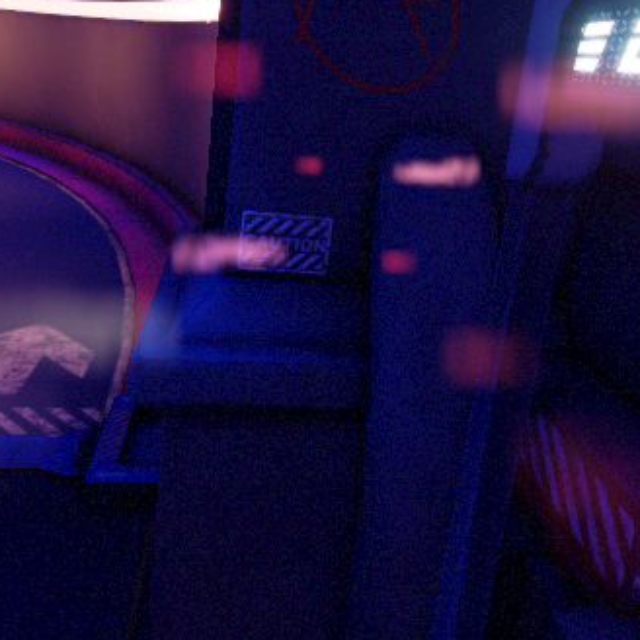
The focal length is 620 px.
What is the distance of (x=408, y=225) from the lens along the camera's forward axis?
18.4 ft

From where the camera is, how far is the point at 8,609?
334 inches

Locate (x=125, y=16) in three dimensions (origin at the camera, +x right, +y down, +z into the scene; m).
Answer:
(-8.98, -14.07, 27.22)

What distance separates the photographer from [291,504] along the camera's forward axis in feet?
22.6

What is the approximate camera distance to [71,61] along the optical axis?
31148 mm

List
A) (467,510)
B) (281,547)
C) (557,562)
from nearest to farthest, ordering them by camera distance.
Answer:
1. (467,510)
2. (557,562)
3. (281,547)

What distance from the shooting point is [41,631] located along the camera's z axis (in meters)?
8.28

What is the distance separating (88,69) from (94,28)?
210 centimetres

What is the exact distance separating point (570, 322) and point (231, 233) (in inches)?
145

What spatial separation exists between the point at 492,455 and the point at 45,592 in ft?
25.1

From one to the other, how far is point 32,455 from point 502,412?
996 centimetres

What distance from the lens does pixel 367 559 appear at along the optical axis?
19.3ft

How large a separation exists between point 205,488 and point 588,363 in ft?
13.2

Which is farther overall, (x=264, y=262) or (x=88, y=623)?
(x=88, y=623)

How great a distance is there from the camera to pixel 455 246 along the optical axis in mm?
5606

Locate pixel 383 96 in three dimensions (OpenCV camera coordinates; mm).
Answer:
(616, -2164, 5707)

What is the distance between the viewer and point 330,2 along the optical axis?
17.4 ft

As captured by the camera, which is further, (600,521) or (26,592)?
(26,592)

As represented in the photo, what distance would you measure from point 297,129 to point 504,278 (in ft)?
11.8

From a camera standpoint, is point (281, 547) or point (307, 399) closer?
point (307, 399)

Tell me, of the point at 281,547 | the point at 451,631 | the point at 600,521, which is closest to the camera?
the point at 451,631

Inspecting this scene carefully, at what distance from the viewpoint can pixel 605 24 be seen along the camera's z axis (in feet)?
6.35

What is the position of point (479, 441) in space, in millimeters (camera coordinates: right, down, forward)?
(738, 531, 2985)
